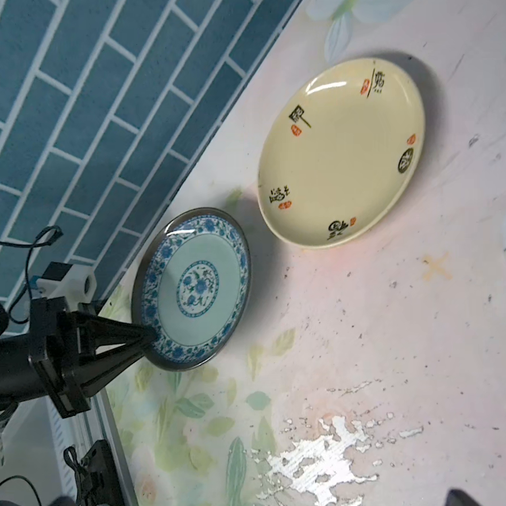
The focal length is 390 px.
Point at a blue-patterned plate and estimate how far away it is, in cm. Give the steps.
Pixel: (192, 284)
Opposite edges: (171, 369), (211, 208)
Size in the image = √((211 − 171)² + (369 − 208)²) = 166 px
Real size ≈ 14.9 cm
Depth = focal length × real size ÷ size in the image = 390 × 14.9 ÷ 166 = 35.0 cm
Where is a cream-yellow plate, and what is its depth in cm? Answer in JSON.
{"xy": [345, 140], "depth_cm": 33.0}
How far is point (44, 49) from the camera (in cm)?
36.8
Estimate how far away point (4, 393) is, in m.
0.296
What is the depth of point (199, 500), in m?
0.363
